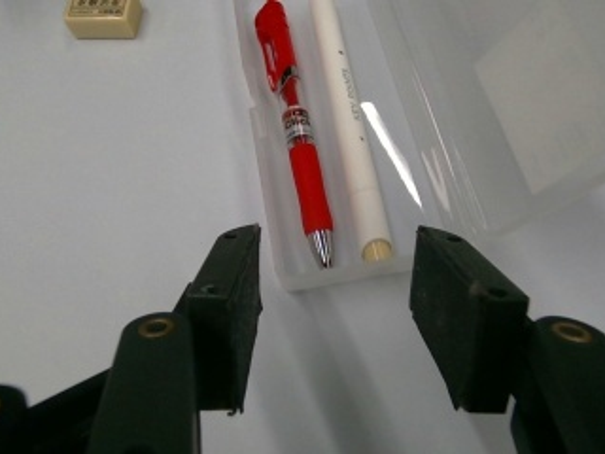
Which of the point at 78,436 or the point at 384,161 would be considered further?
the point at 384,161

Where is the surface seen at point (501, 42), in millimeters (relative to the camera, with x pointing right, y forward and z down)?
(68, 139, -62)

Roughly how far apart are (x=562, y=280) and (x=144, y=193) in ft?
0.554

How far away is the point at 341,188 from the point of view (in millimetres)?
171

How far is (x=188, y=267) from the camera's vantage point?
16.0 cm

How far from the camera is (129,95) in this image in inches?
7.64

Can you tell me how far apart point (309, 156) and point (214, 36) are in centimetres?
9.3

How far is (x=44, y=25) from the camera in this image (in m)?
0.214

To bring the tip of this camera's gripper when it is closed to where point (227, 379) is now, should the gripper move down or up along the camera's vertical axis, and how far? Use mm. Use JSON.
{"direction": "down", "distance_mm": 21}

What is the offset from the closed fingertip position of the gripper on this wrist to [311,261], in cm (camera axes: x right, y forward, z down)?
(-0.4, 4.7, 0.7)

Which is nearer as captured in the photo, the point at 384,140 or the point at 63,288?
the point at 63,288

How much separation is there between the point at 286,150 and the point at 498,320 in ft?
0.416

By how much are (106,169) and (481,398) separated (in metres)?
0.167

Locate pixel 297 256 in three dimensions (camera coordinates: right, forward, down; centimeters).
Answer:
(-0.2, 16.1, 1.1)

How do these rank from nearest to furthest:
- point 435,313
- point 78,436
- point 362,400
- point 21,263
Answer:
point 78,436, point 435,313, point 362,400, point 21,263

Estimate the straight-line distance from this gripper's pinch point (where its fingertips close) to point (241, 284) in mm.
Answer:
39

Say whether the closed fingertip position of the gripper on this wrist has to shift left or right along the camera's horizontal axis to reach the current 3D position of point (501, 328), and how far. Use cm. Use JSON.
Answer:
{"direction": "right", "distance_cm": 2.7}

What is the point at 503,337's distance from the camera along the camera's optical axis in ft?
0.231

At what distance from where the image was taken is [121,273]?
0.160 m

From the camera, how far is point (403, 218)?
0.165 meters

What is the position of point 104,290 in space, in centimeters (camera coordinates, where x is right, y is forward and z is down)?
(-7.6, 15.7, 2.5)

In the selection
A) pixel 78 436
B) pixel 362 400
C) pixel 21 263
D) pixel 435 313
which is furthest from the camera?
pixel 21 263

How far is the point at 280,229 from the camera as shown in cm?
16.5

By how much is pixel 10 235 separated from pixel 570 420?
194mm

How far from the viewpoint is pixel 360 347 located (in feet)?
0.482

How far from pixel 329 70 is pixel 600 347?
150mm

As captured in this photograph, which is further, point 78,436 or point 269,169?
point 269,169
